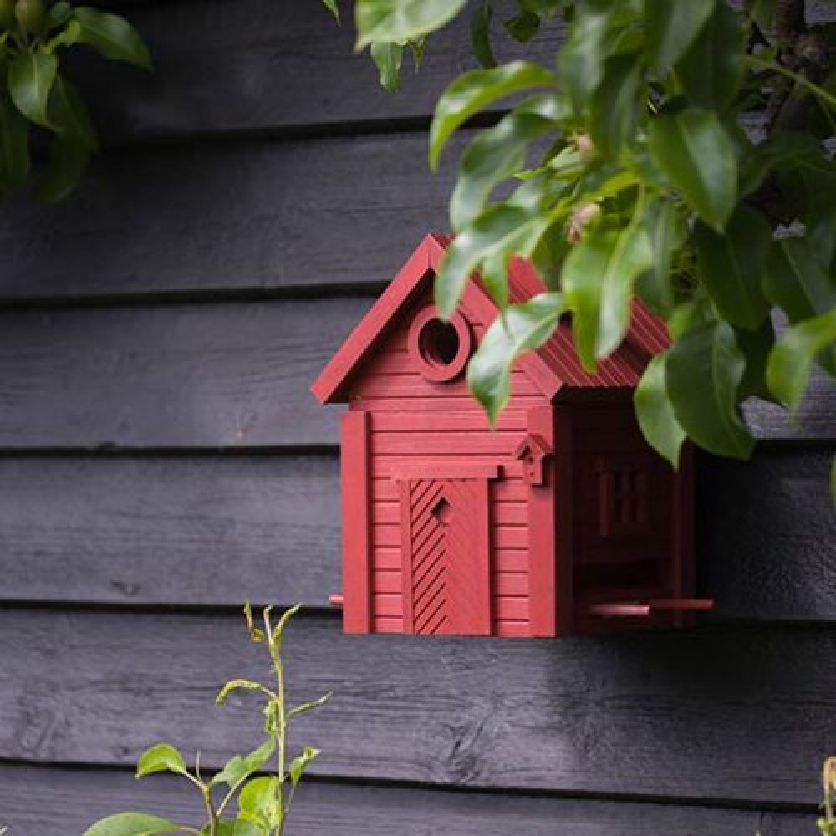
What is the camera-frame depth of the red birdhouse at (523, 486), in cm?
267.7
